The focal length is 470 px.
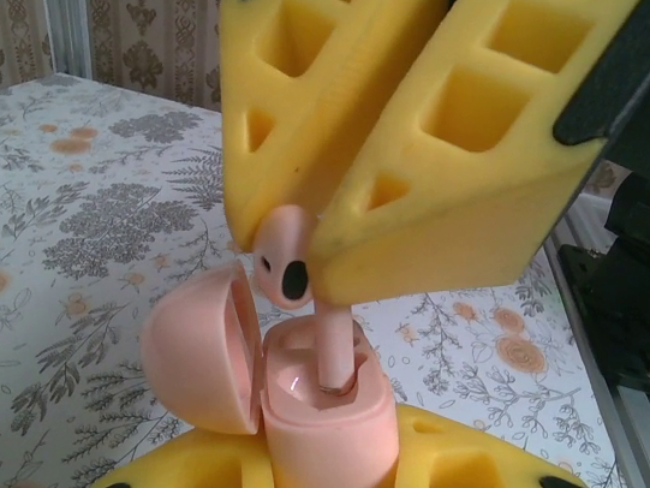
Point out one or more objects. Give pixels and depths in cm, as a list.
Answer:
- charging case (328, 450): 6.3 cm
- earbud (284, 257): 6.4 cm

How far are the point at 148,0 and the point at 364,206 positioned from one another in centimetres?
77.6

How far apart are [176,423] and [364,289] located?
0.760 ft

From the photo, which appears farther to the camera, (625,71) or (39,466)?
(39,466)

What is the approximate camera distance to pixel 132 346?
0.298 metres

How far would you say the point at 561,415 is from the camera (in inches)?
12.42

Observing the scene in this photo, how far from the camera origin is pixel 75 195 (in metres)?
0.435

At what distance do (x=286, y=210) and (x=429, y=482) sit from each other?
44 mm

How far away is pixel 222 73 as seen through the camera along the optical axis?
0.073 metres

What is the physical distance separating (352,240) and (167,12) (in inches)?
30.06

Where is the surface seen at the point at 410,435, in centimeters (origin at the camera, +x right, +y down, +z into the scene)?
(1.4, 3.1, 7.6)

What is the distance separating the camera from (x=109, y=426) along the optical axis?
25.0cm

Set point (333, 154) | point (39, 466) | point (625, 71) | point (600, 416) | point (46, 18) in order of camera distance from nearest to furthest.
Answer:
1. point (625, 71)
2. point (333, 154)
3. point (39, 466)
4. point (600, 416)
5. point (46, 18)

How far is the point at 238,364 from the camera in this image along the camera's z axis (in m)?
0.071

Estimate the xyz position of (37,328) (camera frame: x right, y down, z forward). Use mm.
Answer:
(-184, 54, 296)

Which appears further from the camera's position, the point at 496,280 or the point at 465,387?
the point at 465,387

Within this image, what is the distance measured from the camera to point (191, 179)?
50.2cm

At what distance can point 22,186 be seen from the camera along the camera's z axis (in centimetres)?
43.0
